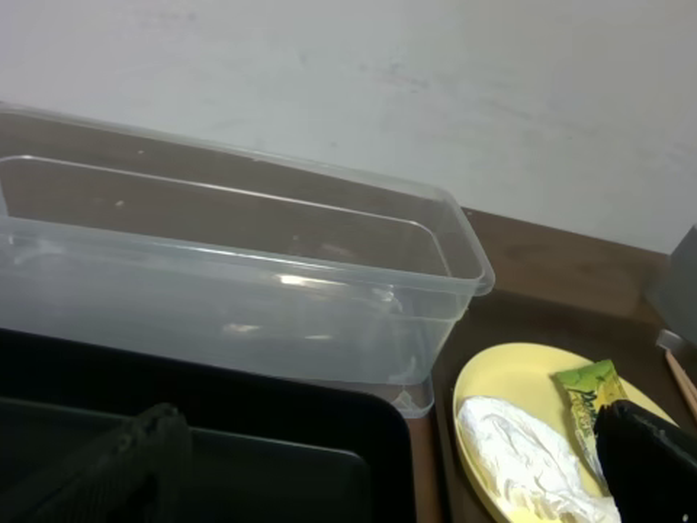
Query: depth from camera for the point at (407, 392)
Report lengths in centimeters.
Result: 31.9cm.
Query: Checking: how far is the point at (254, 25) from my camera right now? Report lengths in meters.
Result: 0.516m.
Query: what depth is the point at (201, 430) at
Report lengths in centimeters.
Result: Maybe 26.8cm.
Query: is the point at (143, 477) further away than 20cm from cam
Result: No.
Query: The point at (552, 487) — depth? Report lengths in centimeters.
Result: The camera is 25.9cm from the point at (552, 487).
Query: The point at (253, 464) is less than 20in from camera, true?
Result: Yes.
